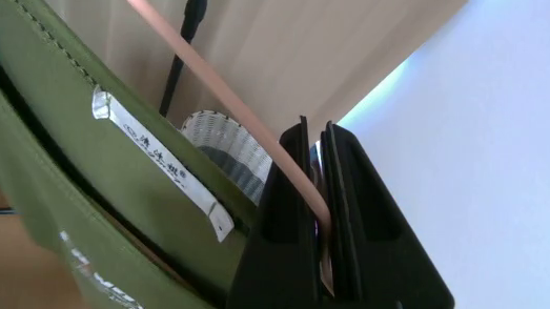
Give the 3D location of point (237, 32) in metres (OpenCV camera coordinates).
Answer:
(-0.118, -0.390, 1.094)

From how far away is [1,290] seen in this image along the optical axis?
0.91m

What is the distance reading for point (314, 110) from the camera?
152.6 cm

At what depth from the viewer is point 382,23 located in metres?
1.09

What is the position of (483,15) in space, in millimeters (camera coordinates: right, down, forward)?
(568, -380, 896)

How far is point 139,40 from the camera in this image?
3.444 ft

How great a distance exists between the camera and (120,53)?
1.08m

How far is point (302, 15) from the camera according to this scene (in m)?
1.05

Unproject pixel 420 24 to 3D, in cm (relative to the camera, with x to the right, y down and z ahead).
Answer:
(46.7, -41.7, 107.0)

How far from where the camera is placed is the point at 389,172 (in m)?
1.15

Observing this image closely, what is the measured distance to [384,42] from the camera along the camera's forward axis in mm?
1160

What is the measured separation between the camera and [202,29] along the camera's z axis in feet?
3.50

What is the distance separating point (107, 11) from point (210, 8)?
27.3 cm
